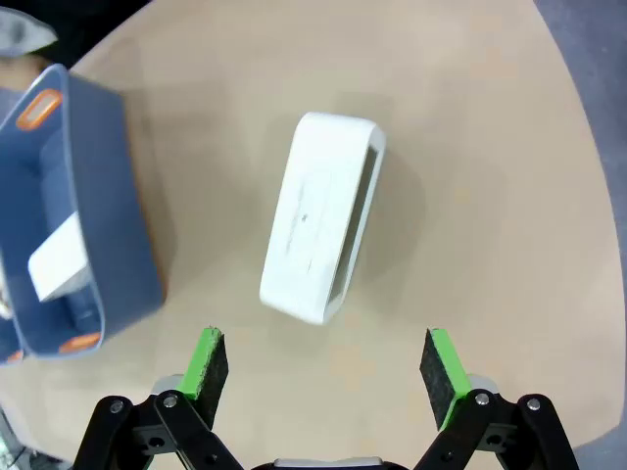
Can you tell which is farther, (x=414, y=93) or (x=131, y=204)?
(x=131, y=204)

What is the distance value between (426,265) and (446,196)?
5.7 cm

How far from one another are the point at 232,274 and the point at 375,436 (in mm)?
203

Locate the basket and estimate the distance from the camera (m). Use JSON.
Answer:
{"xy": [119, 225], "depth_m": 0.304}

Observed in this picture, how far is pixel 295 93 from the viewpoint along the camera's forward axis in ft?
0.950

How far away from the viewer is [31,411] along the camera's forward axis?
0.509m

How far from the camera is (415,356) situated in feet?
0.919

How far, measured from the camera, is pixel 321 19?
275 millimetres

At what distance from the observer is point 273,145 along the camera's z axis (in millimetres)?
300

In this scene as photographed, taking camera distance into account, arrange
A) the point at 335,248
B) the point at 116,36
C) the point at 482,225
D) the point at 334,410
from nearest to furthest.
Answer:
the point at 335,248, the point at 482,225, the point at 334,410, the point at 116,36

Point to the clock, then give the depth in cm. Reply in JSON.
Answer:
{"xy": [323, 230], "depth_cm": 21.8}

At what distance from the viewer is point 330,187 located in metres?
0.215

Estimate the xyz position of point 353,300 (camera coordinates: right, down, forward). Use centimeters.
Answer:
(3.2, 4.8, 29.2)

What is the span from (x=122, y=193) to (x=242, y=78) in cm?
16.3

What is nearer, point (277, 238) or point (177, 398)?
point (177, 398)

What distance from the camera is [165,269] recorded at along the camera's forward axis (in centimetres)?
34.6

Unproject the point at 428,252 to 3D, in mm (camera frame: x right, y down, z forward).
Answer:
(90, 8, 270)

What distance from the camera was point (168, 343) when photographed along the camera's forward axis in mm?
355

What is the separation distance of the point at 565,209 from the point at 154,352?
1.409 feet
